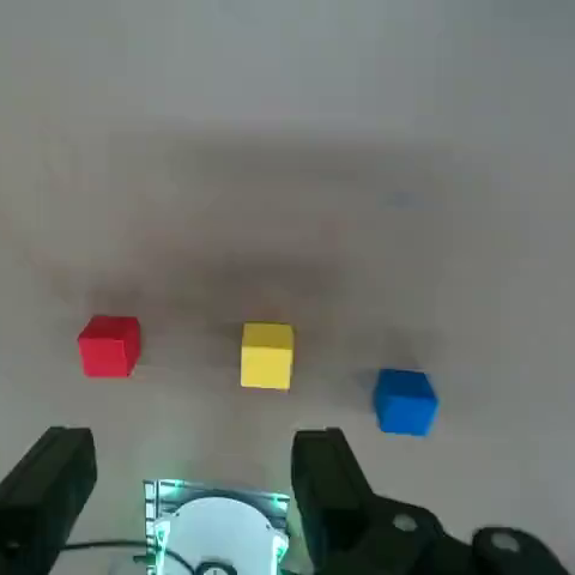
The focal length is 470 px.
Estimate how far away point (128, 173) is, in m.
0.438
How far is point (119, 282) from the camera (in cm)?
49.2
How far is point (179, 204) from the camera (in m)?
0.447
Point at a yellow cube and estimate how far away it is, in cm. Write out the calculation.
Pixel: (268, 342)
Edge pixels: (265, 387), (269, 324)
Span in the image = √((269 − 265)² + (387 − 324)²) = 63 px
Real span ≈ 6.6 cm
Depth = focal length × real span / span in the image = 470 × 6.6 / 63 = 49.2 cm
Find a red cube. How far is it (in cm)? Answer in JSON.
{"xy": [109, 340], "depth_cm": 46.2}
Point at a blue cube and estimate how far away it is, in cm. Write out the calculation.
Pixel: (405, 395)
Edge pixels: (374, 399), (437, 405)
Span in the image = √((437 − 374)² + (405 − 399)²) = 63 px
Real span ≈ 6.3 cm
Depth = focal length × real span / span in the image = 470 × 6.3 / 63 = 47.0 cm
